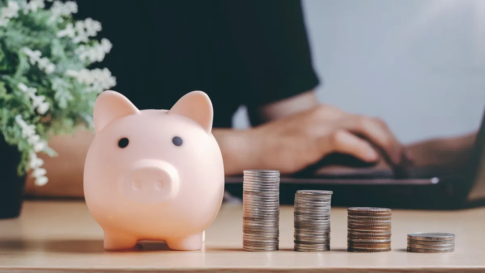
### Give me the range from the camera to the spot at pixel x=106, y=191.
44.2 cm

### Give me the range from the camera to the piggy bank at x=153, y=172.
43.5 cm

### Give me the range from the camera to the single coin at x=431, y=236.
46.2 cm

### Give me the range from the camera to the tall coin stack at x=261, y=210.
45.4 cm

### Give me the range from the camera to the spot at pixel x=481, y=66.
69.2 cm

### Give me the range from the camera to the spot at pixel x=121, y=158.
44.0 cm

